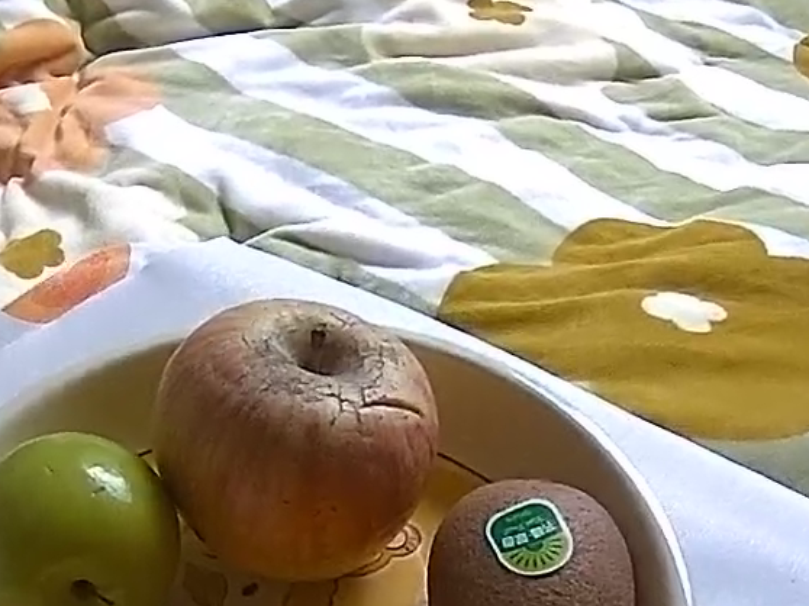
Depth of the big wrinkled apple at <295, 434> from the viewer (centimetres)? 24.6 cm.
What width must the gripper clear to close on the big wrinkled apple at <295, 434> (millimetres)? It measures about 69 mm.
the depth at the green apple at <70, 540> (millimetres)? The green apple at <70, 540> sits about 240 mm away.
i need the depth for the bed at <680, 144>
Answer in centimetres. Looks like 86.1 cm.
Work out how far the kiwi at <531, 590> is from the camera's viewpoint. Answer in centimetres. That's 24.1 cm.
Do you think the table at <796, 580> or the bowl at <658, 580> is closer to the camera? The bowl sits closer.
